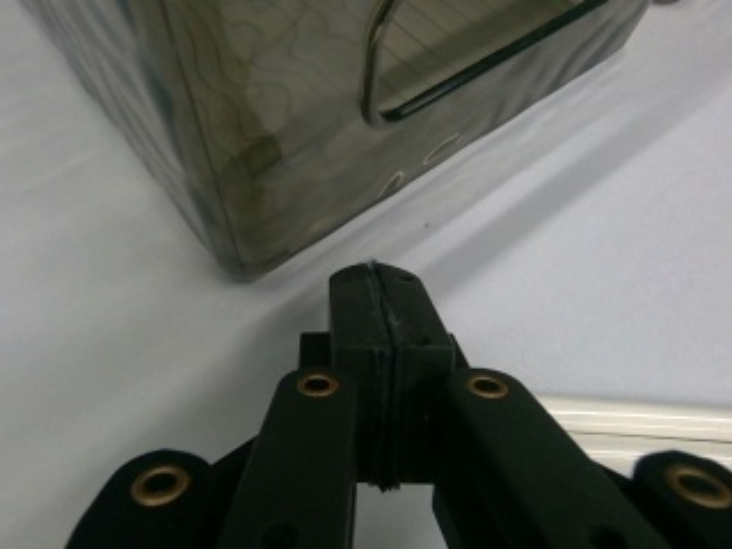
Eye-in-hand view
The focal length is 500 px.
**What depth would a depth sensor at the camera report for the point at 92,209 (mm)?**
130 millimetres.

**Would you say the point at 422,504 or the point at 721,323 is farther from the camera?**
The point at 721,323.

**Find the distance between the point at 424,250 and the camera. [mm]**
131 millimetres.

**What's the depth to the point at 396,104 (mm)?**
103 millimetres.

